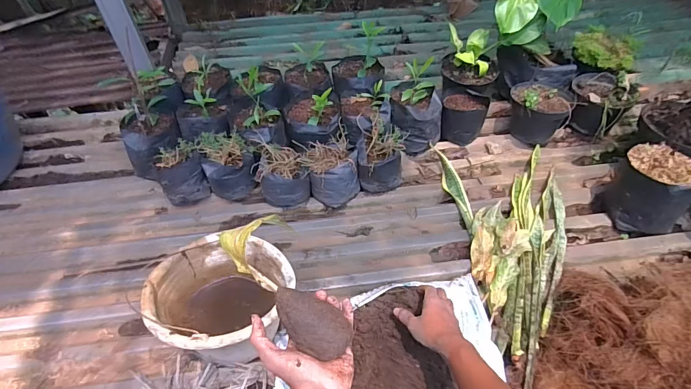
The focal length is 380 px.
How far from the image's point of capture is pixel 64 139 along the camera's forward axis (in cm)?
120.6

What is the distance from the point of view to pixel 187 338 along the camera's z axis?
1.951 feet

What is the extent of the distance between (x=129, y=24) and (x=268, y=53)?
50.3cm

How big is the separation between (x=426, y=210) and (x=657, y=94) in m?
0.978

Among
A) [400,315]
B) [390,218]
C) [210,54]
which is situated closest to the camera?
[400,315]

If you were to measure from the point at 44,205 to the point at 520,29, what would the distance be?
1367 millimetres

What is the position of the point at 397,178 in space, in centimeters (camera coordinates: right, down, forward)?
(13.9, -4.3, 101.1)

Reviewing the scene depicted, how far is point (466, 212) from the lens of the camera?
3.056 feet

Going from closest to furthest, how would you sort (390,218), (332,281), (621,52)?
1. (332,281)
2. (390,218)
3. (621,52)

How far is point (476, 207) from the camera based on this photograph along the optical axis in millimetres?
949

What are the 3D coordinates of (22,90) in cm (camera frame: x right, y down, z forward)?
(-116.6, -37.7, 137.9)

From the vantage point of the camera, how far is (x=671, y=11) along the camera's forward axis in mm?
1486

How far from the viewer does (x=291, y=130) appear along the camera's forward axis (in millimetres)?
1015

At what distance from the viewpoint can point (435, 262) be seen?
2.899ft

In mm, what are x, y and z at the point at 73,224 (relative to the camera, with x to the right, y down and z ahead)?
(-687, 75, 965)

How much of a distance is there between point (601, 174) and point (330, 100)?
756mm

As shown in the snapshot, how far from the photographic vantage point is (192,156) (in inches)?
38.16

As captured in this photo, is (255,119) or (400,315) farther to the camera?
(255,119)

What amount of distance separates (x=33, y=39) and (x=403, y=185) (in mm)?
1664

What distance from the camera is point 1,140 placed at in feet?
3.424

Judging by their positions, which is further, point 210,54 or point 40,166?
point 210,54

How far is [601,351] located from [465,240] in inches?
13.52

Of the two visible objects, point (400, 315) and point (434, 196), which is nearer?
point (400, 315)
